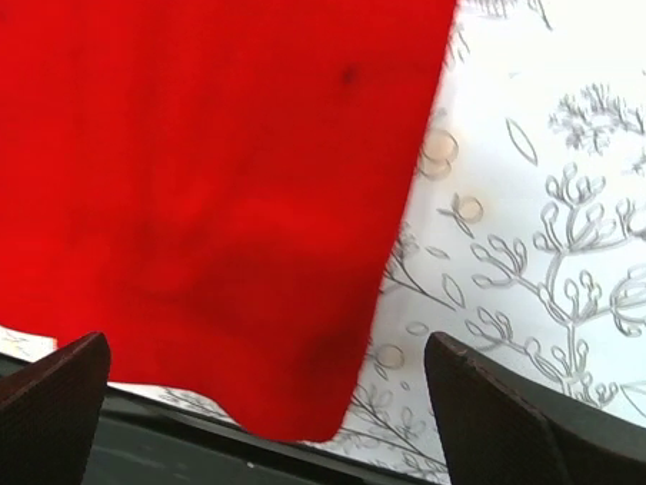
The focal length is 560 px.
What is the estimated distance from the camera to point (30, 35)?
0.176 metres

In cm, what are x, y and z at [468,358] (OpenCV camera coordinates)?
(3.1, 2.5, 12.4)

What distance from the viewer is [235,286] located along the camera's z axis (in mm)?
183

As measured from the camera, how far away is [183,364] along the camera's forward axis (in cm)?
19.5

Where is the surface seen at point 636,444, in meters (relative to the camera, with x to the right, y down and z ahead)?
(0.043, 0.028, 0.079)

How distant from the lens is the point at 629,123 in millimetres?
152

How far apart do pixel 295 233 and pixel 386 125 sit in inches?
1.67

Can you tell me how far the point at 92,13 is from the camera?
6.67 inches

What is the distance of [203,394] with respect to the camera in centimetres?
19.5

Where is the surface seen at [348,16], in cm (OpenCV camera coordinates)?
(0.6, -6.1, 15.6)

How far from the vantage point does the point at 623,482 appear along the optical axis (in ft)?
0.220

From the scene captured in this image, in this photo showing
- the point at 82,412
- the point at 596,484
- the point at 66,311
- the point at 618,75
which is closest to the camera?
the point at 596,484

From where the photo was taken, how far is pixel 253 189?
0.573 feet

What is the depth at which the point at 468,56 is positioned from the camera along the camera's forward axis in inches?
6.12

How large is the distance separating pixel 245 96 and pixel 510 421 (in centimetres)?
11.6

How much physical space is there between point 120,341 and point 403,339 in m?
0.100

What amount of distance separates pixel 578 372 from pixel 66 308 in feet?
0.574

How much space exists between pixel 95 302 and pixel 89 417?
7.7cm

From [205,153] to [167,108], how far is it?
18mm

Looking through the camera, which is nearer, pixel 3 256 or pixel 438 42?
pixel 438 42

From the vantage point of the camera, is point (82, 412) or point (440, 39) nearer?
point (82, 412)

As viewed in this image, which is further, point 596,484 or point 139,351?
point 139,351

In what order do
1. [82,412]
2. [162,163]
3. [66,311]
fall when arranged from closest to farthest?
[82,412], [162,163], [66,311]
